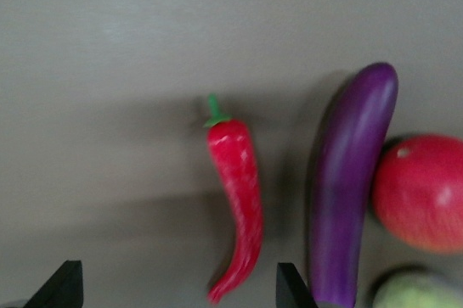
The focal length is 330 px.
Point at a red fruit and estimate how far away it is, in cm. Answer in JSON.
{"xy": [422, 176], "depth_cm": 21.7}
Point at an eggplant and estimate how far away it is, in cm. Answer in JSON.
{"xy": [358, 120], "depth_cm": 22.4}
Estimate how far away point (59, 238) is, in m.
0.265
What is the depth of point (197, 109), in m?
0.245
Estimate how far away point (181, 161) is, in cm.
25.4
